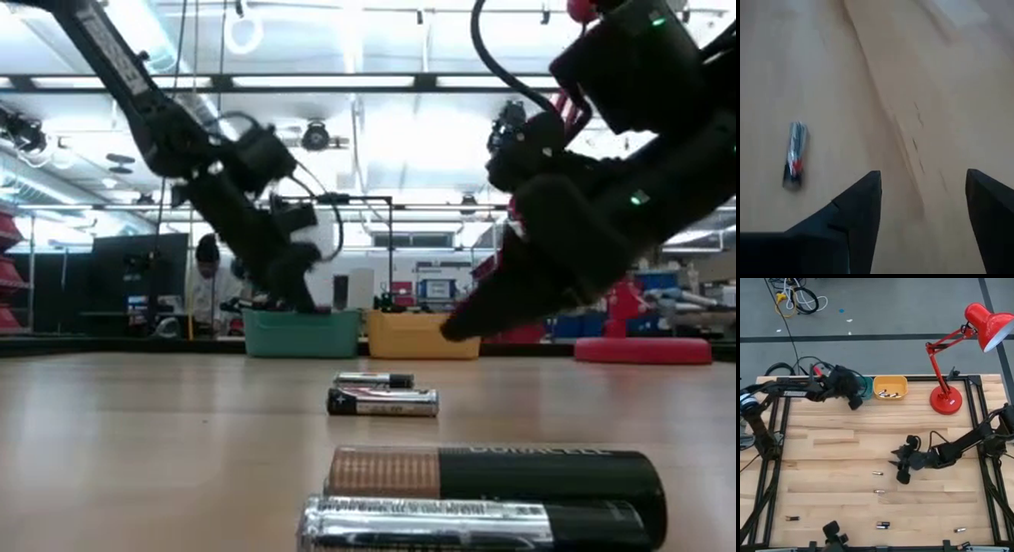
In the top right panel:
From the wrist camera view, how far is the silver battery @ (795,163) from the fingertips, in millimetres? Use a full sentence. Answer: From the end effector fingertips to the silver battery @ (795,163) it is 76 mm.
